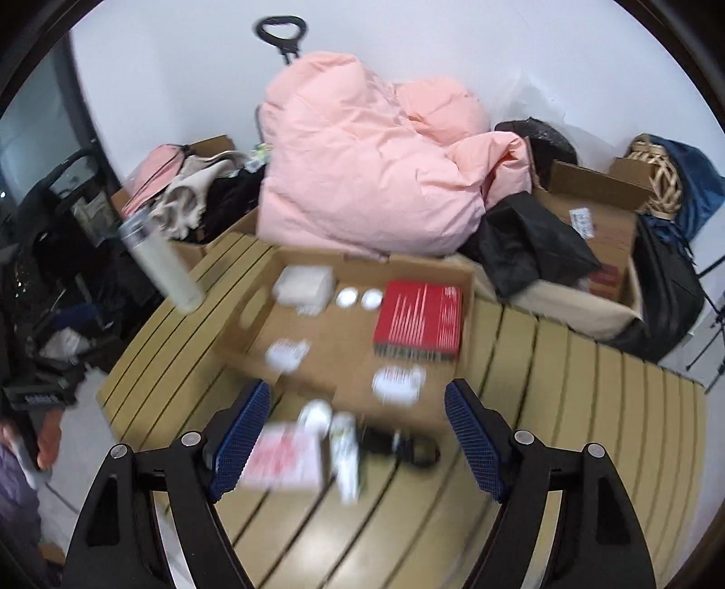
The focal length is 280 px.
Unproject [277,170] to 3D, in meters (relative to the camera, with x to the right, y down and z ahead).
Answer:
(-0.136, -0.232, 0.418)

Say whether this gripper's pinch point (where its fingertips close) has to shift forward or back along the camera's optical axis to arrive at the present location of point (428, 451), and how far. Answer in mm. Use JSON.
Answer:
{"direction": "forward", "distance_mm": 145}

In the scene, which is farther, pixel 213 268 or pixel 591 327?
pixel 213 268

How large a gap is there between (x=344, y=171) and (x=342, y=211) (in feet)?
0.197

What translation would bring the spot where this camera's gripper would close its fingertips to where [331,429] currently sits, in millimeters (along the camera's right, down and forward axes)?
(-31, 100, 162)

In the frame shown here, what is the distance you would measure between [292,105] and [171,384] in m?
0.526

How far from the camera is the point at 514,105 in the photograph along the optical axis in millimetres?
499

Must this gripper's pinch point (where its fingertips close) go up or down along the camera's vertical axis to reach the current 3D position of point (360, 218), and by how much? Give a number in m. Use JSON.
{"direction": "up", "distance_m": 0.165}

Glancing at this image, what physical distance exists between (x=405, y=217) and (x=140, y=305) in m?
0.805

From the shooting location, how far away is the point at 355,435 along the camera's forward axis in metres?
0.287

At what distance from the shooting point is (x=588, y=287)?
35.6cm

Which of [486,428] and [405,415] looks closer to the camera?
[486,428]

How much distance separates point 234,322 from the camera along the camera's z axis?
0.378 m

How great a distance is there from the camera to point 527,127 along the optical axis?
0.420 meters

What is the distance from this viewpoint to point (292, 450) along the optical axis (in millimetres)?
280

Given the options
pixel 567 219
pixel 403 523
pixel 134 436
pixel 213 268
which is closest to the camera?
pixel 403 523

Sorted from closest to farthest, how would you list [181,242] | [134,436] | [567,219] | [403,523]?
[403,523], [134,436], [567,219], [181,242]

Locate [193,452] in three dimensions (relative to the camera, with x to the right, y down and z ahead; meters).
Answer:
(-0.049, 0.043, 0.063)

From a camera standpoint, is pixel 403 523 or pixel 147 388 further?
pixel 147 388

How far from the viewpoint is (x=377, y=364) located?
361mm

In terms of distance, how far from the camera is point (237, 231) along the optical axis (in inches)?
25.78

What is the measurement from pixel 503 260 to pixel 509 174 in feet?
0.453

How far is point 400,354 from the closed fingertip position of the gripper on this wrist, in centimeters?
23.0

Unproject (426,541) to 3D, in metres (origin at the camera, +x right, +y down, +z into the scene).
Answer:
(0.073, 0.251, 0.214)

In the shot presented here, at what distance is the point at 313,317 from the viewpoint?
427 mm

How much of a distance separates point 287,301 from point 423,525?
37.0 cm

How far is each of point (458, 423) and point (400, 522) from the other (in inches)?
9.21
